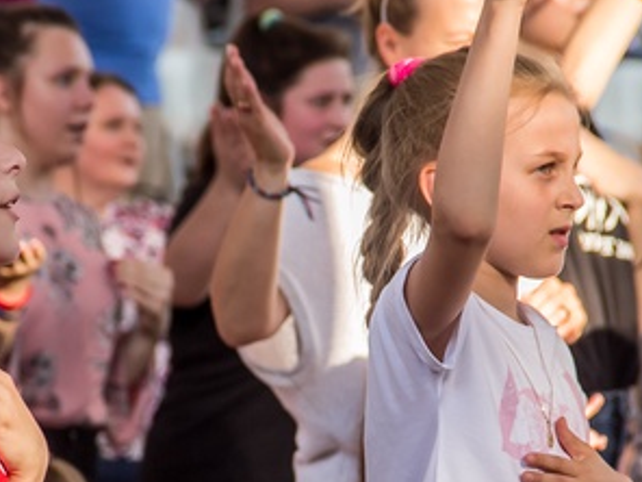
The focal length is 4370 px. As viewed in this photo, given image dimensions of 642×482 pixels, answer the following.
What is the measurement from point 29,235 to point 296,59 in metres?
1.00

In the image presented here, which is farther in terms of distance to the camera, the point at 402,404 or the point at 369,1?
the point at 369,1

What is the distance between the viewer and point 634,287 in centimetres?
782

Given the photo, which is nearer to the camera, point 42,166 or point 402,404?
point 402,404

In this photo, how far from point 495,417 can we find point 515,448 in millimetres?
46

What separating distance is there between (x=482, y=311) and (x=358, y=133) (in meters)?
1.37

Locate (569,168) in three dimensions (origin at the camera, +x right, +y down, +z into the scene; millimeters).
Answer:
(328, -96, 5784)

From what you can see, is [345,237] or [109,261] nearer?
[345,237]

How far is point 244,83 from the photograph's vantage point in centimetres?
679

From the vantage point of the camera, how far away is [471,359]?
5.56 m

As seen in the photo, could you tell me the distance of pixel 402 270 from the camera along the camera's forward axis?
18.6ft

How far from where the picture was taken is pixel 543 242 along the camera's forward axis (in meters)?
5.70

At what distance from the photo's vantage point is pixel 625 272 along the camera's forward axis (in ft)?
25.4

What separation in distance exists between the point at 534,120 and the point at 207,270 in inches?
105

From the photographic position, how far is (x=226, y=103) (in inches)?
351

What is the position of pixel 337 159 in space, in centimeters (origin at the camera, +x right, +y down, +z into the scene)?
(3, -14, 757)

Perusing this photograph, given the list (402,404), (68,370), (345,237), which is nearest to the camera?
(402,404)

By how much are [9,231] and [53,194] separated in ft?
17.1

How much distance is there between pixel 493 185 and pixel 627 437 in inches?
175

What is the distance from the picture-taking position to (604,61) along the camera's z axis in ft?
25.3

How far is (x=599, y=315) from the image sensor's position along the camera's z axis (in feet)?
25.0

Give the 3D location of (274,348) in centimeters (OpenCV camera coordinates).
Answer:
(-8, 18, 728)

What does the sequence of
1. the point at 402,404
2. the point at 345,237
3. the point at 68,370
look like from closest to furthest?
the point at 402,404 → the point at 345,237 → the point at 68,370
